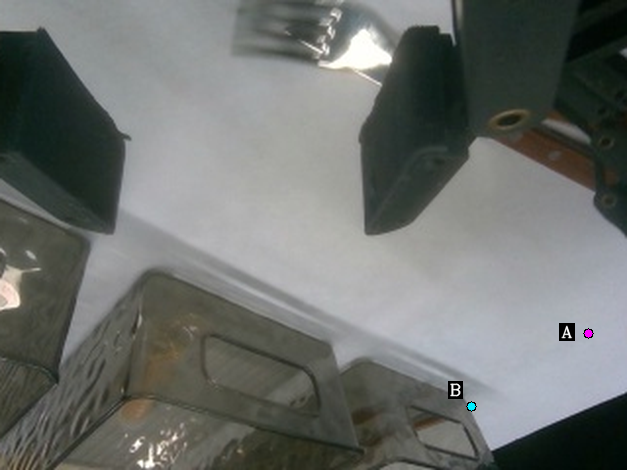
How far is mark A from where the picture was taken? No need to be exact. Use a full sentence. From where the picture was taken, mark A is about 0.37 m away.
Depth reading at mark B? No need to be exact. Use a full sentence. In this image, the depth of mark B is roughly 0.42 m.
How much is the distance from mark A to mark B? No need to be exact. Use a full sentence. The 3D distance between mark A and mark B comes to 0.13 m.
